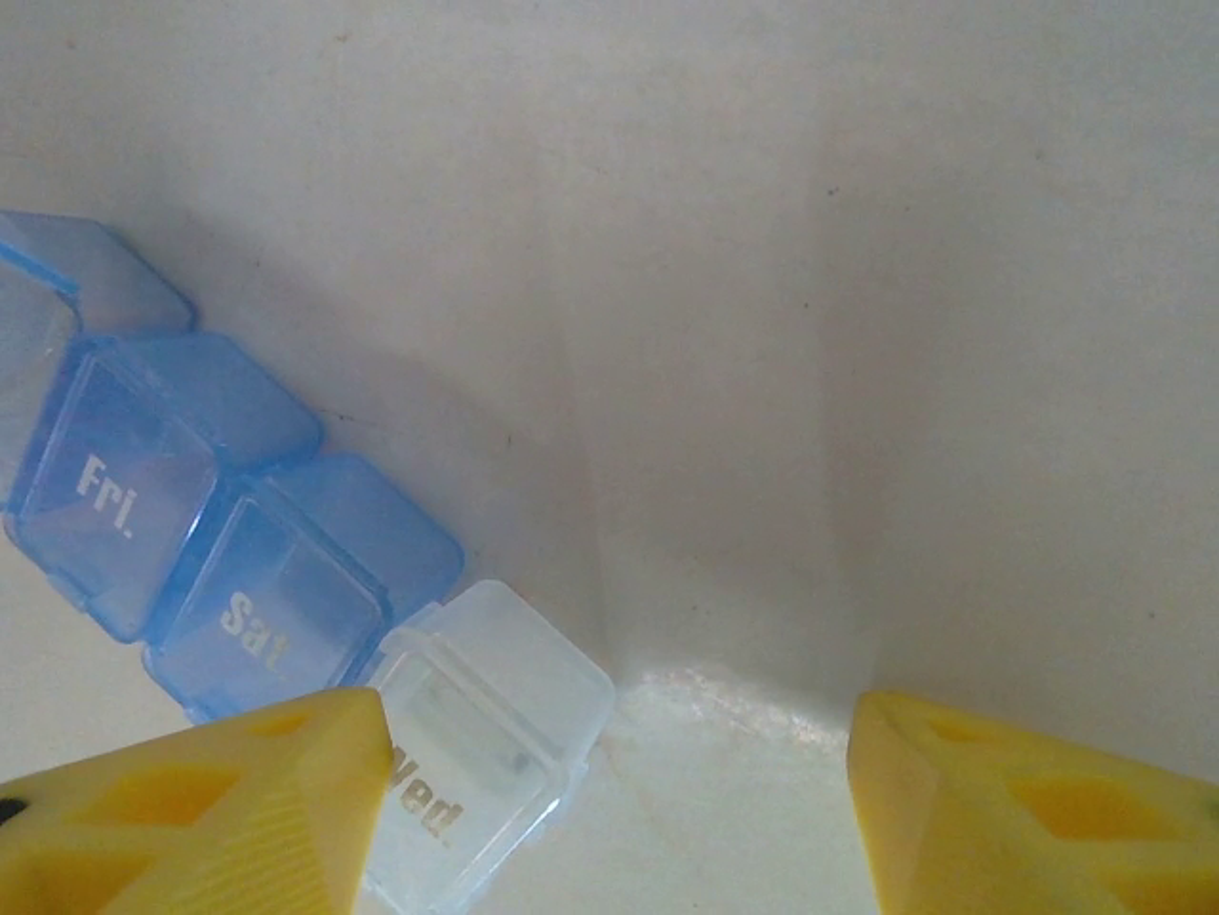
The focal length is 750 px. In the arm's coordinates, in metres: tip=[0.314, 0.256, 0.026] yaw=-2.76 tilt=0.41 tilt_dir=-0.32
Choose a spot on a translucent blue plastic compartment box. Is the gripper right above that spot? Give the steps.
Translucent blue plastic compartment box: at (212, 553)
Spot straight below the gripper: (643, 678)
Offset right in the picture: about -0.052 m
Offset up in the picture: about 0.020 m
Picture right, in the arm's axes = (cos(yaw), sin(yaw)) = (cos(-2.76), sin(-2.76)) = (-0.928, -0.372)
Picture up, in the arm's axes = (-sin(yaw), cos(yaw)) = (0.372, -0.928)
Move = offset right * picture right + offset up * picture up = -0.052 * (-0.928, -0.372) + 0.020 * (0.372, -0.928) = (0.056, 0.001) m
Target = tip + move = (0.314, 0.256) + (0.056, 0.001) = (0.370, 0.257) m
Length of the move = sqrt(0.056^2 + 0.001^2) = 0.056 m
Lined up (within 0.02 m)? 0.056 >= 0.02, so no
